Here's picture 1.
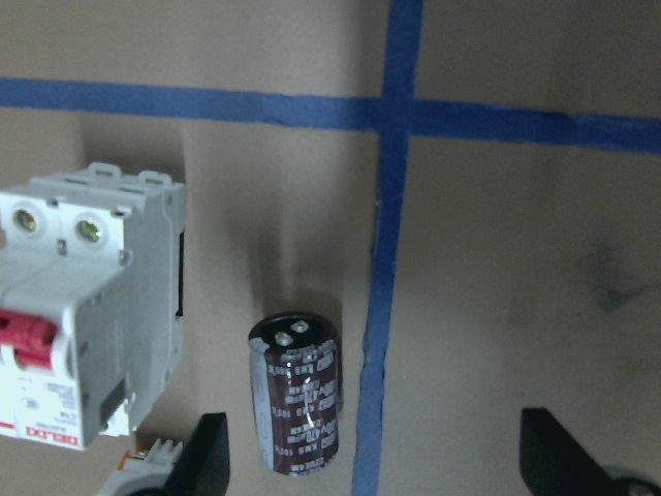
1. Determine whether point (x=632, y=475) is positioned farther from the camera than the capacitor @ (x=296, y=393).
Yes
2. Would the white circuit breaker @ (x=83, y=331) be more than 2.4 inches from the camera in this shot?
Yes
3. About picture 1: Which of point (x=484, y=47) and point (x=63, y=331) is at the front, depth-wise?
Point (x=63, y=331)
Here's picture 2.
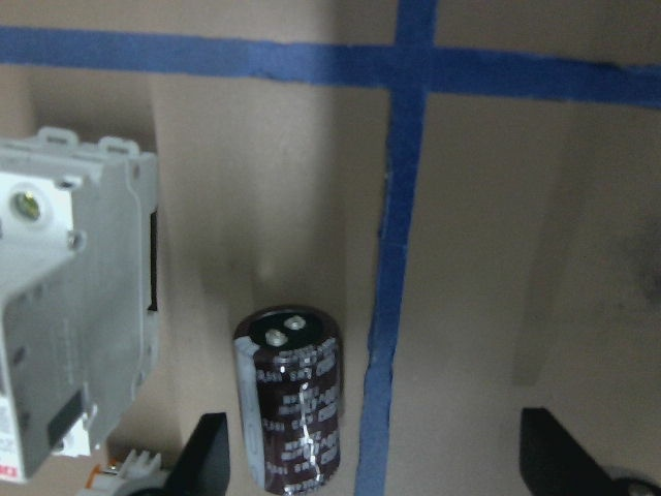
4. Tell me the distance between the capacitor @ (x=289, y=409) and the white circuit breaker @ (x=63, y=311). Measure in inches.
2.5 inches
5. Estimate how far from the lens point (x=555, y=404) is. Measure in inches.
6.3 inches
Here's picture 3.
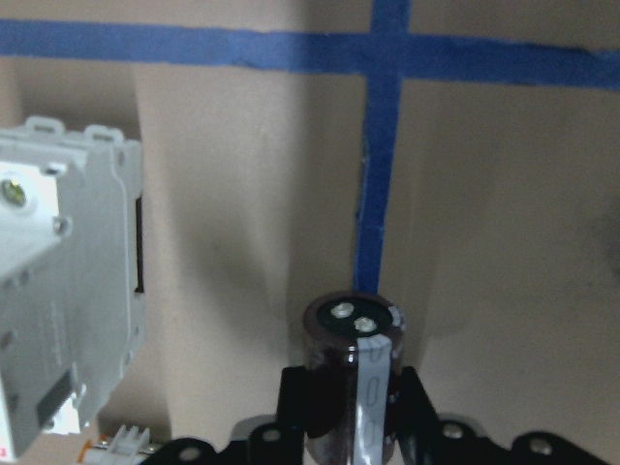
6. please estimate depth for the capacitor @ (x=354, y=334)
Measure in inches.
5.2 inches
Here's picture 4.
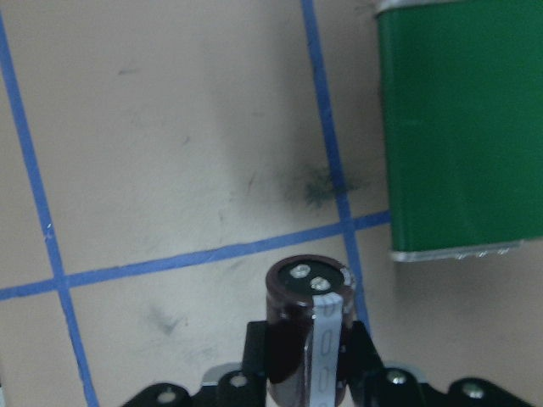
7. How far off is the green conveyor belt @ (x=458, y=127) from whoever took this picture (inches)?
9.7 inches
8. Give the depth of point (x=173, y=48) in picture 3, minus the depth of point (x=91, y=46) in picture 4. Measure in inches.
-7.3 inches
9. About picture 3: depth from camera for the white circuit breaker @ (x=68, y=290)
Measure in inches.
4.3 inches
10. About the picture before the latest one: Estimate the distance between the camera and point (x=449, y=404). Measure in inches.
6.4 inches
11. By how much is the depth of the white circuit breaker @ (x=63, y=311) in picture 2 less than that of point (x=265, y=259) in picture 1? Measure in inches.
2.7 inches
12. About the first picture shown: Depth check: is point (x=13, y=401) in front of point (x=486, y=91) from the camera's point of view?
Yes
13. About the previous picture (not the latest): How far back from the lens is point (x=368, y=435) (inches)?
5.4 inches
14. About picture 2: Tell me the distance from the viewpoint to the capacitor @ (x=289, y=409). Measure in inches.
5.2 inches
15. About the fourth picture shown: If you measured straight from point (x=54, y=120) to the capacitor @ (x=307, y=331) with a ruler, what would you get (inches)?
11.3 inches
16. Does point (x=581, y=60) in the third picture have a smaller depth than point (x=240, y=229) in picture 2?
Yes
